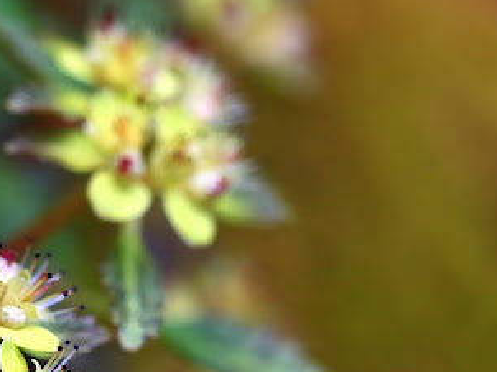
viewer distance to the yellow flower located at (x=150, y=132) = 8 cm
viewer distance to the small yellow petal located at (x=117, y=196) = 8 cm
